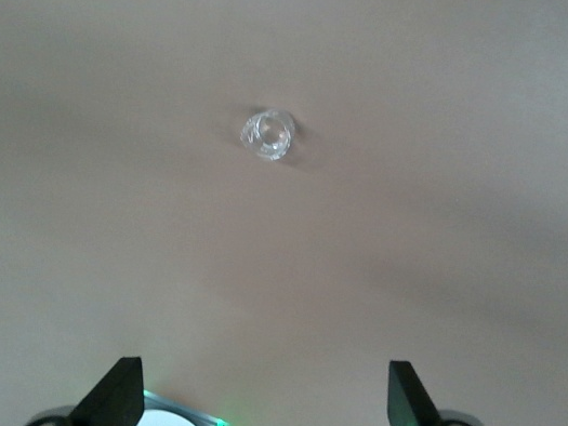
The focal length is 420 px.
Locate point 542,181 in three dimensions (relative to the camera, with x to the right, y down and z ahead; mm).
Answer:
(287, -36, 453)

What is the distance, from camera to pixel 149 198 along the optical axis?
53.7 centimetres

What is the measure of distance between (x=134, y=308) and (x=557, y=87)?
594 millimetres

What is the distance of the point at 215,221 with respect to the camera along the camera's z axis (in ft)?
1.752

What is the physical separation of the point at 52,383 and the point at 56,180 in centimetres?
36.3

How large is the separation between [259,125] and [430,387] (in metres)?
0.429

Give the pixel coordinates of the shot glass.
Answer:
(267,132)

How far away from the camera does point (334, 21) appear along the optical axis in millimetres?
428

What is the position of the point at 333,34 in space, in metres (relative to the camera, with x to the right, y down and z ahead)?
(0.052, -0.186, 0.432)

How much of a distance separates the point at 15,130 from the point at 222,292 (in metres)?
0.332

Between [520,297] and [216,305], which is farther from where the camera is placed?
[216,305]

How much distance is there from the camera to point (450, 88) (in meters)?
0.434

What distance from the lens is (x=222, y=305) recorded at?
1.906 ft

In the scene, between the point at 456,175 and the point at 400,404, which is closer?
the point at 400,404

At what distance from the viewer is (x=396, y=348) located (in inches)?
22.19

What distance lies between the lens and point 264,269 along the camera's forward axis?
550 mm

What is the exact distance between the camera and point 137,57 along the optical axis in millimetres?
474
